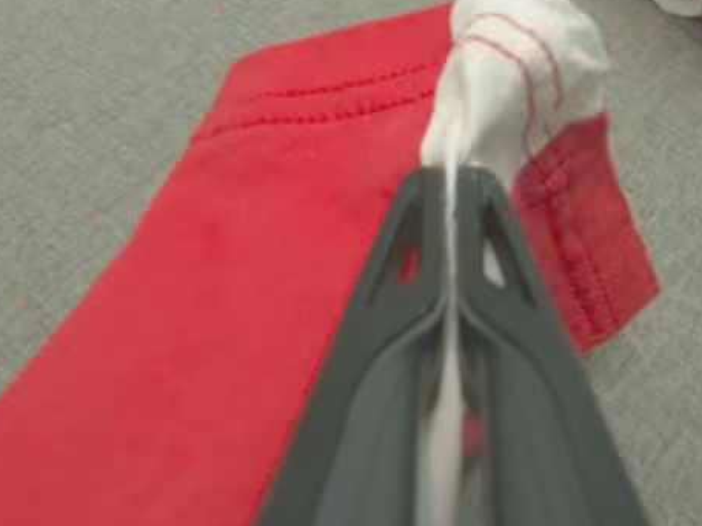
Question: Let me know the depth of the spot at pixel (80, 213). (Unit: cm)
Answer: 21.8

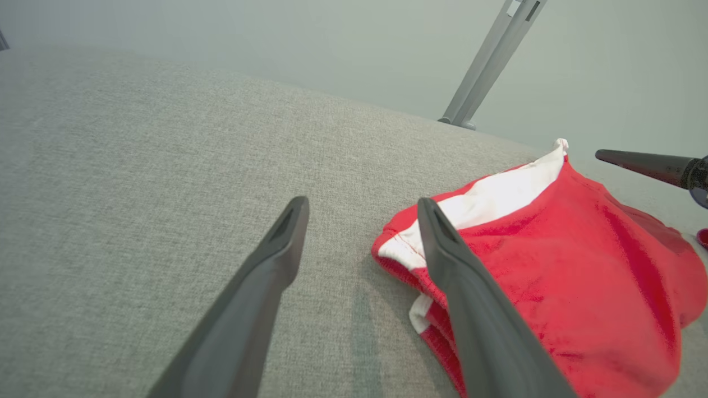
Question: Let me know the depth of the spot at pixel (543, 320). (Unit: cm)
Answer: 14.9

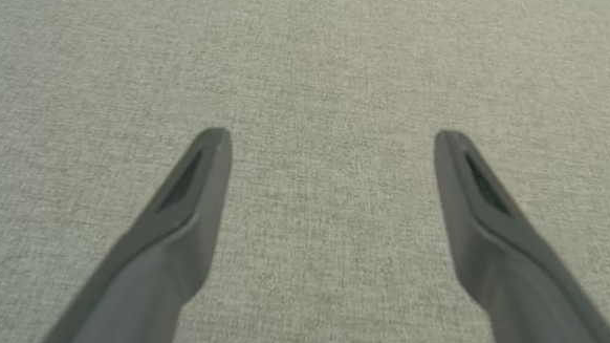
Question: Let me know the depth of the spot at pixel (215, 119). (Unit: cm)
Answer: 21.4

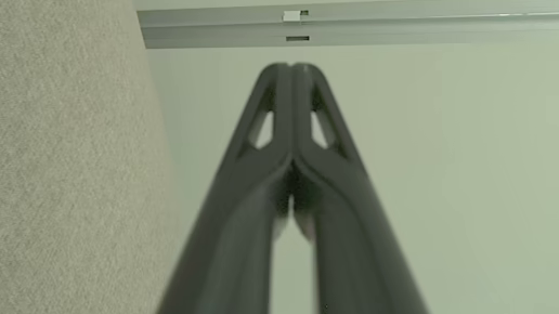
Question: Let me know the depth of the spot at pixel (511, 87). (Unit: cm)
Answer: 80.4

